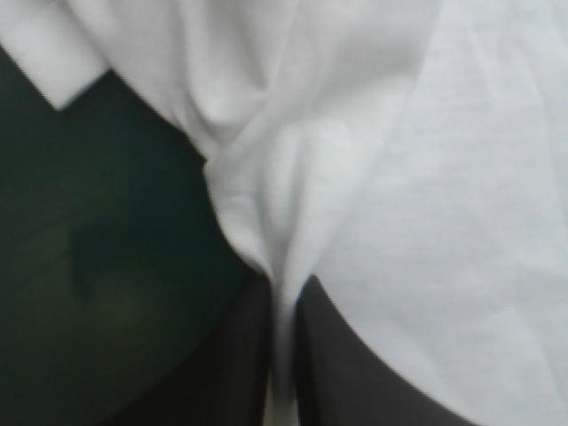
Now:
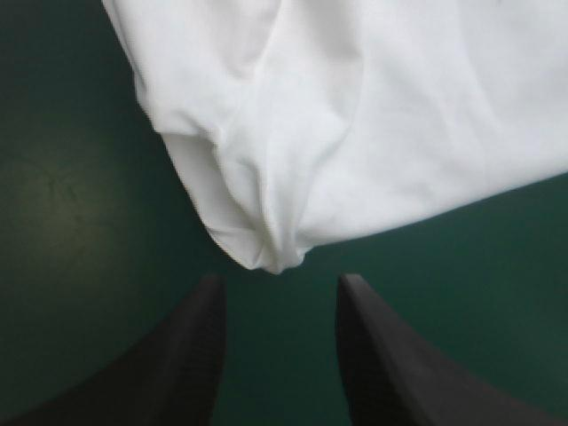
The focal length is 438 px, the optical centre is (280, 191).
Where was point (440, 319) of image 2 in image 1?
out of view
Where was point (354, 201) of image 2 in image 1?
out of view
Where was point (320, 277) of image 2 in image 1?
out of view
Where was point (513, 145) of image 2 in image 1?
out of view
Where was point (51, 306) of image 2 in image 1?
out of view
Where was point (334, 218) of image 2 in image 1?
out of view
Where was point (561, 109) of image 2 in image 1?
out of view
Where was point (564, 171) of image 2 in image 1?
out of view
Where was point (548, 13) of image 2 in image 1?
out of view
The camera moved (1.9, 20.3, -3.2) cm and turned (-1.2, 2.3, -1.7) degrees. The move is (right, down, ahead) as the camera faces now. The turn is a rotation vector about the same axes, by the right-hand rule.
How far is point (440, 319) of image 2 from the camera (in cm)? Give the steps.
Match in image 1: out of view, so can't triangulate
Estimated depth ≈ 22.0 cm
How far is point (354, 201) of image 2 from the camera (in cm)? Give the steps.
Match in image 1: out of view, so can't triangulate
Estimated depth ≈ 18.5 cm
